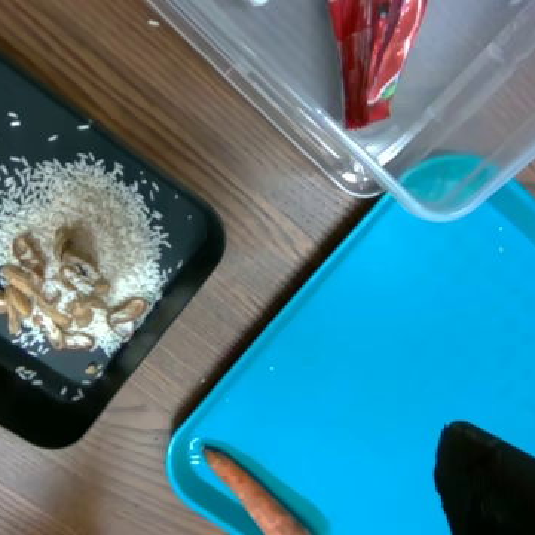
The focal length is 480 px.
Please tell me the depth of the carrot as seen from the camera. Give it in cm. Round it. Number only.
34
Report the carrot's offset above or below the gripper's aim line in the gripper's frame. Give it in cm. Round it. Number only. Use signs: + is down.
22
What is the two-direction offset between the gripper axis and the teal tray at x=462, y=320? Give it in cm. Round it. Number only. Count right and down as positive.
(17, 10)
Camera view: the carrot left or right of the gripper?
right
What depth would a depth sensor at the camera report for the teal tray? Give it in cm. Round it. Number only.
32
